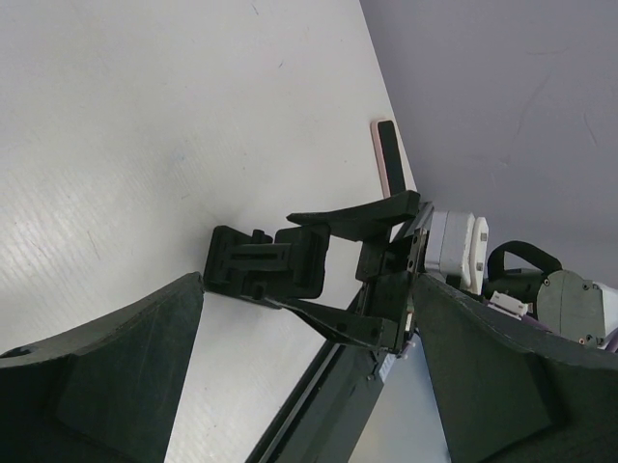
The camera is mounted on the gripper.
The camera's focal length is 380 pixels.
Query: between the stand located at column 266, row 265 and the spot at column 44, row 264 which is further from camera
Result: the stand located at column 266, row 265
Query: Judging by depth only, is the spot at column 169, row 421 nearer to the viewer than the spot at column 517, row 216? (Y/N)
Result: Y
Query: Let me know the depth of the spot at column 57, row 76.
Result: approximately 28.2 centimeters
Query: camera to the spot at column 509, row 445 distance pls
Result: approximately 7.8 centimeters
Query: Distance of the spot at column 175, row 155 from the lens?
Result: approximately 35.7 centimeters
